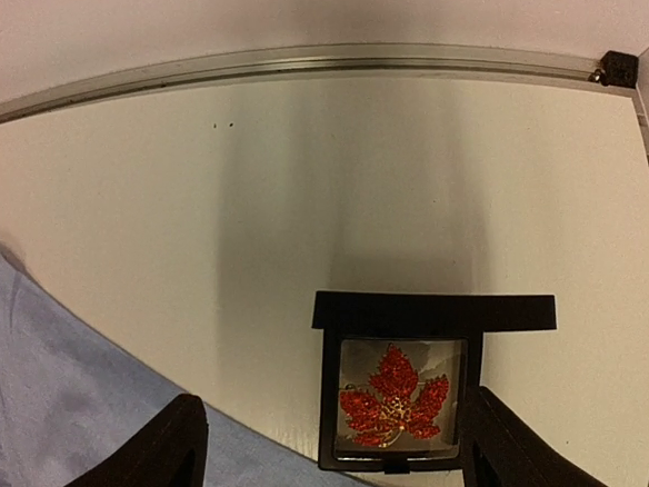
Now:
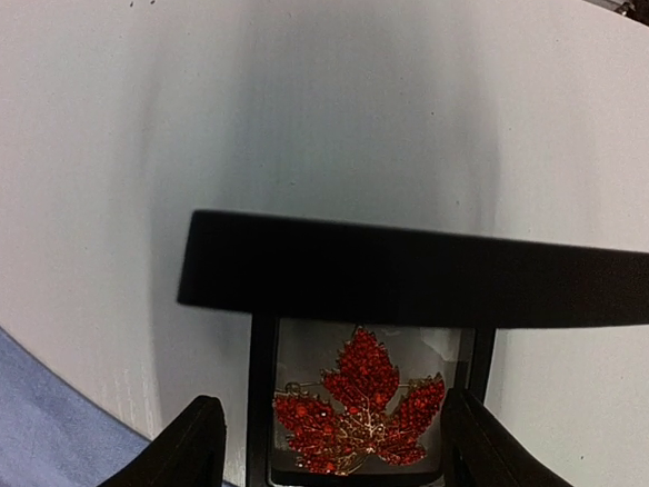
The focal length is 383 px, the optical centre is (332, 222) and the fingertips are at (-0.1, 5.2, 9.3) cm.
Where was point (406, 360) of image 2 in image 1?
[421, 365]
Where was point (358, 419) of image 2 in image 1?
[393, 406]
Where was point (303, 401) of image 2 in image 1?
[357, 394]
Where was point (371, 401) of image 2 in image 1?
[401, 393]
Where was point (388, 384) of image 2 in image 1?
[411, 381]
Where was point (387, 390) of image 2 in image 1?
[410, 385]
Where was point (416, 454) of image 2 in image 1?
[433, 430]
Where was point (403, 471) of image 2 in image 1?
[428, 449]
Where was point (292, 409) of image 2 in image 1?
[351, 400]
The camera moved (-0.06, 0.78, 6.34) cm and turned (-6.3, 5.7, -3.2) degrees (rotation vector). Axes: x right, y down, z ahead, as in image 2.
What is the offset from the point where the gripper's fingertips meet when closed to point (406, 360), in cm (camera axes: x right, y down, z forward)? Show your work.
Same point in image 1: (421, 365)
Lens distortion: too large to triangulate
Depth ≈ 10.1 cm
Right of the camera ≈ 2.1 cm
Down from the camera ≈ 3.9 cm
Offset = (right, down, depth) - fingertips = (2.1, 3.9, 10.1) - (-0.1, 5.2, 9.3) = (2.2, -1.3, 0.8) cm
Would closing now pinch that exact spot? maybe
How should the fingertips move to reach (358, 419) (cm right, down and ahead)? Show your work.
Same point in image 1: (393, 406)
Lens distortion: too large to triangulate
Depth ≈ 9.6 cm
Right of the camera ≈ 0.7 cm
Down from the camera ≈ 5.4 cm
Offset = (right, down, depth) - fingertips = (0.7, 5.4, 9.6) - (-0.1, 5.2, 9.3) = (0.8, 0.2, 0.3) cm
Would closing now pinch that exact spot? yes
